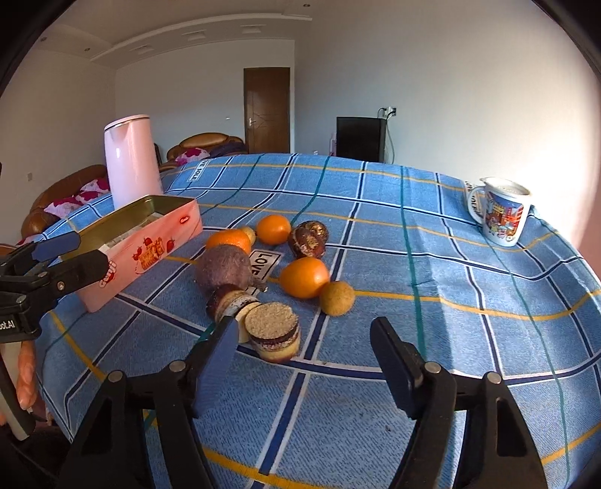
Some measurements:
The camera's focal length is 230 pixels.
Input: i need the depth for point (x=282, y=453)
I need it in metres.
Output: 0.090 m.
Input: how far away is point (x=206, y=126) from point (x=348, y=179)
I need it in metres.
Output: 4.214 m.
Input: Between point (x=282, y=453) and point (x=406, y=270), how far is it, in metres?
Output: 0.196 m.
